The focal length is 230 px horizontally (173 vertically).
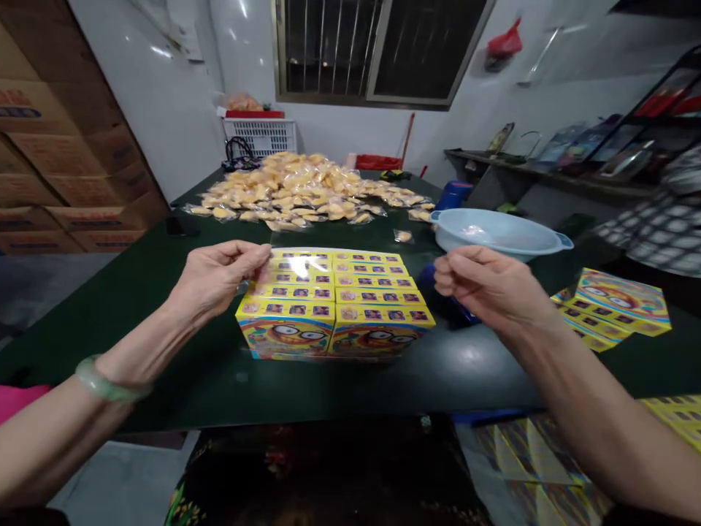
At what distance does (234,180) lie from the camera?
0.865 m

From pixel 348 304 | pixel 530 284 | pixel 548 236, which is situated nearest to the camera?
pixel 530 284

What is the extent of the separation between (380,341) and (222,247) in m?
0.226

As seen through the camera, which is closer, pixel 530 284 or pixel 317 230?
pixel 530 284

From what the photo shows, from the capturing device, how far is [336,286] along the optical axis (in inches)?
11.11

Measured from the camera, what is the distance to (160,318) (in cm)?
17.4

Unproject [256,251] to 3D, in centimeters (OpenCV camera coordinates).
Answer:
(-9.4, -1.6, 21.8)

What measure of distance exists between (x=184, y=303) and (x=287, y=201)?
73.6cm

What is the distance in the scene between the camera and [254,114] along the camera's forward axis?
1229 mm

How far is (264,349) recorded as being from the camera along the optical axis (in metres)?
0.300

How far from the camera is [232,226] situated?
0.677m

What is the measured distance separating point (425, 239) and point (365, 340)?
751 mm

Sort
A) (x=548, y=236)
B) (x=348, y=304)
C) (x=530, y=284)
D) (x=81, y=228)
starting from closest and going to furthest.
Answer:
(x=530, y=284) → (x=348, y=304) → (x=548, y=236) → (x=81, y=228)

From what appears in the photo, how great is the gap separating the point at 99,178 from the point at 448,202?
1.758m

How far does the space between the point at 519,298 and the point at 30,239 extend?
256.5 cm

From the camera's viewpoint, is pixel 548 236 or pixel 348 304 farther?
pixel 548 236

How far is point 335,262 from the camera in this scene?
0.326 metres

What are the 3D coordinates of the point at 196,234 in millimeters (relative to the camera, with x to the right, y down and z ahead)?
(-446, -111, 608)

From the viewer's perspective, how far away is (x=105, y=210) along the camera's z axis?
1.208 metres

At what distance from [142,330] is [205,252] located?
10.0 centimetres

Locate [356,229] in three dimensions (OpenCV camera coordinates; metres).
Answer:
(0.018, -0.153, 0.792)

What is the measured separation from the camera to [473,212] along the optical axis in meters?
0.798
